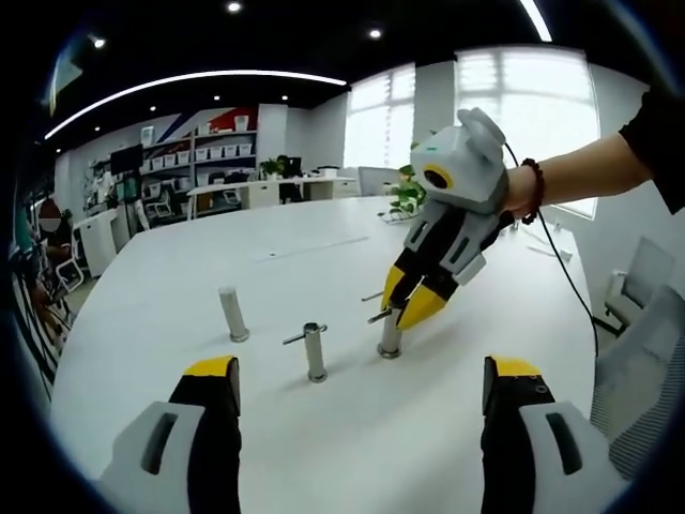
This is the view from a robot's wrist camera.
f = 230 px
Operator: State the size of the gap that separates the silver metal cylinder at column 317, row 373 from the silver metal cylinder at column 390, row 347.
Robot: 62 mm
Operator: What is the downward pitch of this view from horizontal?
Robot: 23°
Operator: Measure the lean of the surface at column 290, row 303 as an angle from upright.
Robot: 90°
